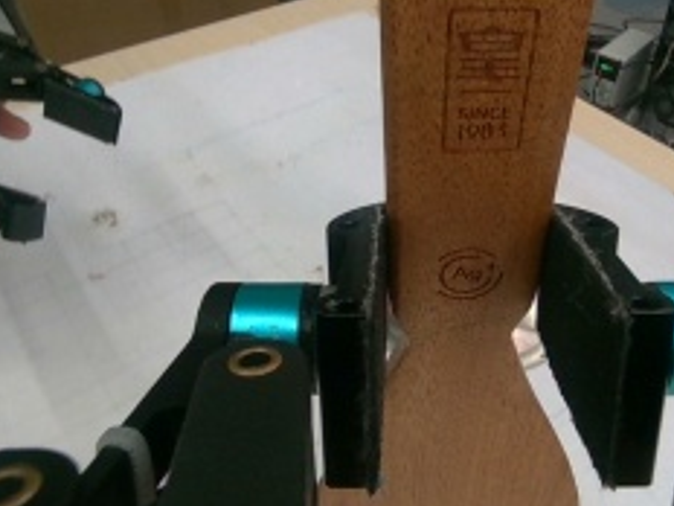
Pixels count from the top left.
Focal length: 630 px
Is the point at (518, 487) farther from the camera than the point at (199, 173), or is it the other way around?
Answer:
the point at (199, 173)
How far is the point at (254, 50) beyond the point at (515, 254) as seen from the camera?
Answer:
about 51.9 centimeters
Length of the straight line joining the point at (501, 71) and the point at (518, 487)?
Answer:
about 7.5 centimeters
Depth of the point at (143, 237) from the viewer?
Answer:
about 42.9 centimeters
